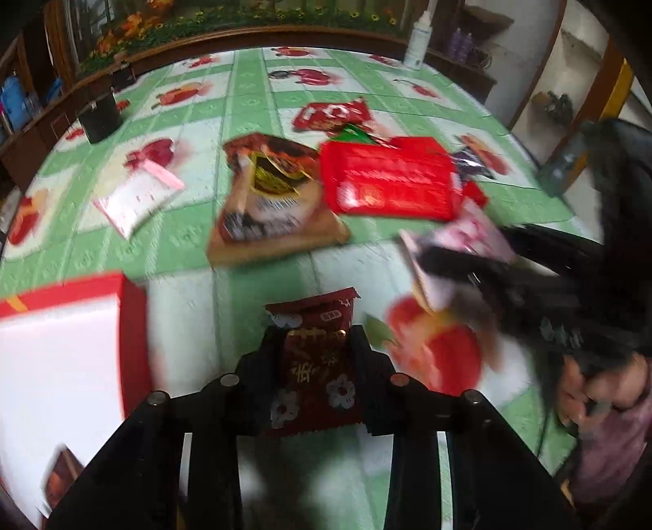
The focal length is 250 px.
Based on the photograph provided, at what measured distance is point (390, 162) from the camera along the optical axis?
166 mm

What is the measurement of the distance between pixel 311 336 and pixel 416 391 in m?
0.050

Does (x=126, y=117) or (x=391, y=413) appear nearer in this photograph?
(x=391, y=413)

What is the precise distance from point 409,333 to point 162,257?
0.162 meters

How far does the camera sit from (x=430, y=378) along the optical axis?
12.3 centimetres

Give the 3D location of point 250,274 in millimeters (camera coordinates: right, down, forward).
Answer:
(-37, 4, 145)

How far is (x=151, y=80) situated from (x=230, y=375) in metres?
0.566

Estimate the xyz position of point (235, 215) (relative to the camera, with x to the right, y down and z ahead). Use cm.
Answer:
(-3.8, -2.6, 11.8)

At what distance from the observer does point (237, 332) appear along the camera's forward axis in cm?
12.8

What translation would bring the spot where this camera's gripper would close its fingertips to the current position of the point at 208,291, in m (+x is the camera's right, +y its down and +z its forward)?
(-0.061, -0.021, 0.007)

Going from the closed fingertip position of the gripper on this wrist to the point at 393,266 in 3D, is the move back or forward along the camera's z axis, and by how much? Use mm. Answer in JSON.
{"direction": "forward", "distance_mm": 26}

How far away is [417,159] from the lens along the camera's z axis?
6.65 inches

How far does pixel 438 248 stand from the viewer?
13.1cm

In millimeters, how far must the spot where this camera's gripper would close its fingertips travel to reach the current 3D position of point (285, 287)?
31

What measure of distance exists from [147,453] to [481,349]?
179 millimetres

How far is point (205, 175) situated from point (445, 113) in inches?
14.14

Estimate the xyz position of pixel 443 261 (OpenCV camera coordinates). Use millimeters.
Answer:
(72, -4, 127)

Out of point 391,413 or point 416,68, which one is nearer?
point 391,413

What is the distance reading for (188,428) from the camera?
6.2cm

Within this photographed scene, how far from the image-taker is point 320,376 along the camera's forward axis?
0.099 meters

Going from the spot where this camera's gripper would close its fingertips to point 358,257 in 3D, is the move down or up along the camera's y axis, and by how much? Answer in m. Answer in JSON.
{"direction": "up", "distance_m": 0.041}

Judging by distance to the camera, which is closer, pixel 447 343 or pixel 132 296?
pixel 132 296

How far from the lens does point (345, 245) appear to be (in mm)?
161

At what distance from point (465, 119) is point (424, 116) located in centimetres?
10.9

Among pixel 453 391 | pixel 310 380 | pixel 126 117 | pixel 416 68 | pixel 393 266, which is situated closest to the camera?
pixel 310 380

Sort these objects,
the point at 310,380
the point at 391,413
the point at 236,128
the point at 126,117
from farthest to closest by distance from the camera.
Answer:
1. the point at 126,117
2. the point at 236,128
3. the point at 310,380
4. the point at 391,413

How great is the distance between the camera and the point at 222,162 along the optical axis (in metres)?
0.191
